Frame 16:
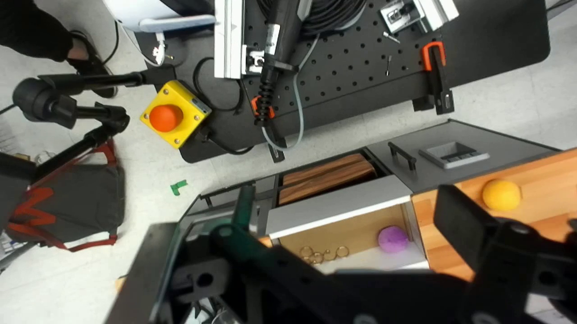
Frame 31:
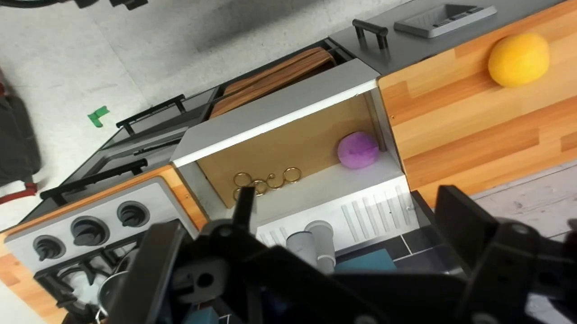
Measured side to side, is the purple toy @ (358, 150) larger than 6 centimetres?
Yes
